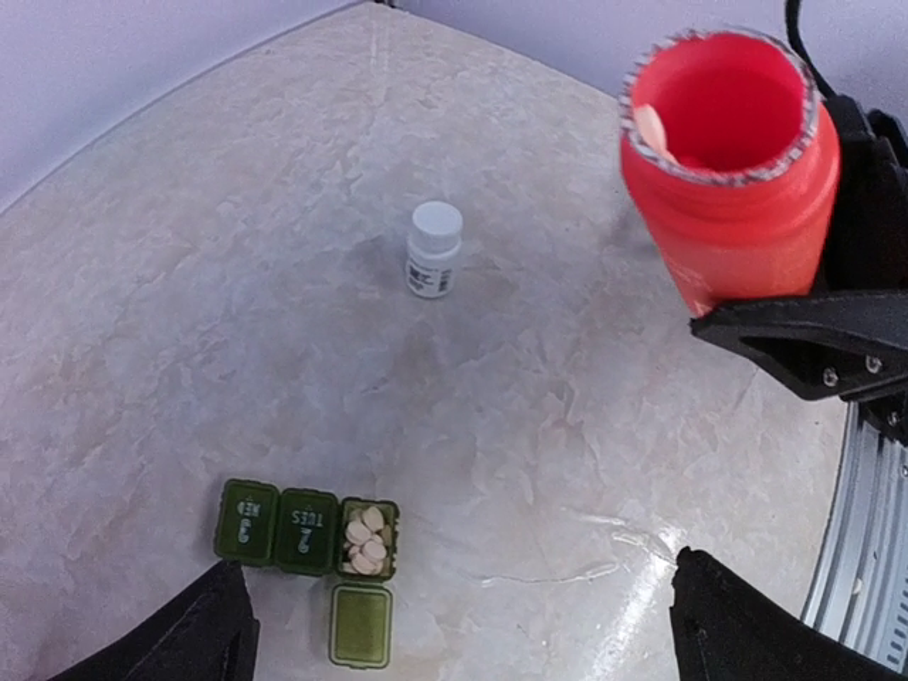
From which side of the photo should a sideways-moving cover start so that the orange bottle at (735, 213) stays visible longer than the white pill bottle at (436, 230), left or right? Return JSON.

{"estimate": "left"}

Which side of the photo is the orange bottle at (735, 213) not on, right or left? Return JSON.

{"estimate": "left"}

